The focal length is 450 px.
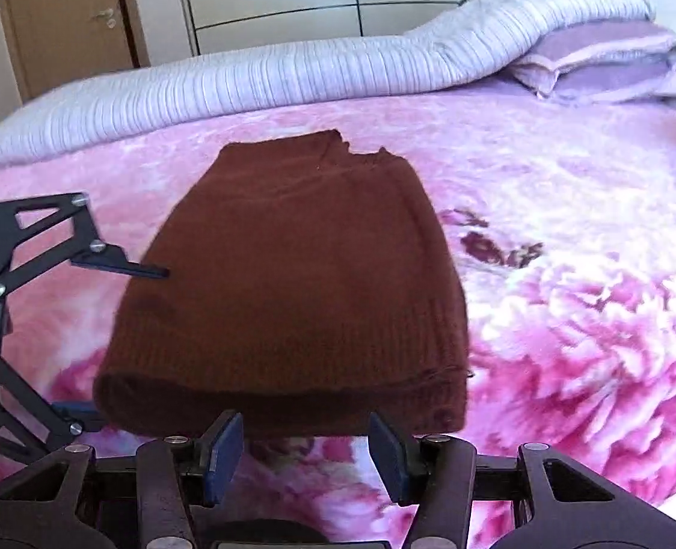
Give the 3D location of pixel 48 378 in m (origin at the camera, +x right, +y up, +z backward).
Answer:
(-0.193, -0.067, -0.248)

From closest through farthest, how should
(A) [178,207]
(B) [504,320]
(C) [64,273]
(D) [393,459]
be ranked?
1. (D) [393,459]
2. (B) [504,320]
3. (C) [64,273]
4. (A) [178,207]

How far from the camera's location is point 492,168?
493 mm

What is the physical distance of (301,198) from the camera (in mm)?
423

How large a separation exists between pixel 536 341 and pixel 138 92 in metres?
0.97

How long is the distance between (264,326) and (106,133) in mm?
871

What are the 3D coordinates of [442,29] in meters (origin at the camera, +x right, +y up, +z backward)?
(0.277, 0.638, -1.015)

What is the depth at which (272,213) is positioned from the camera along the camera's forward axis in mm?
400

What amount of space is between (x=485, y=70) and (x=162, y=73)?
0.75 m

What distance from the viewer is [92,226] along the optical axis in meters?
0.24

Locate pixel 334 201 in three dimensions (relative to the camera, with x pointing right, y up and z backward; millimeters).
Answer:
(-3, 67, -408)

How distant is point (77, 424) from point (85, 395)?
0.066 ft

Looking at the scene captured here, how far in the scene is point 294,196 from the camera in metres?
0.43

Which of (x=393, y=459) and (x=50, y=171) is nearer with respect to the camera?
(x=393, y=459)

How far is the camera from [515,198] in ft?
1.35

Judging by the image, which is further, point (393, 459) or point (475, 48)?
point (475, 48)

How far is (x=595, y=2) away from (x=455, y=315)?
38.01 inches

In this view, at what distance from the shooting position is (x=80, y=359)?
0.861ft

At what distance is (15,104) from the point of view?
188.0 centimetres

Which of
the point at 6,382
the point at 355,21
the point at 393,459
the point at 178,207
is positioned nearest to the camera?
the point at 393,459

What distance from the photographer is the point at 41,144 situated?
893 millimetres

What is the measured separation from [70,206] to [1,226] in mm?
46

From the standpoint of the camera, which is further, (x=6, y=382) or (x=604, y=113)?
(x=604, y=113)
